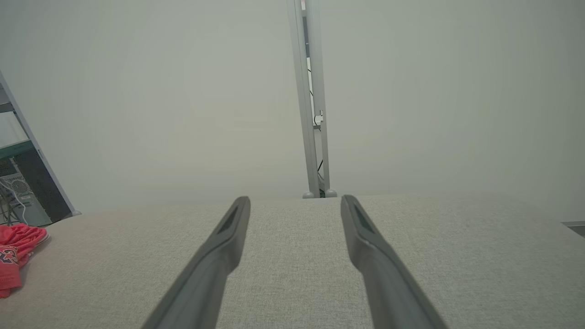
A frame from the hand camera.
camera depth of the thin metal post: 66cm
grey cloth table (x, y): column 457, row 256
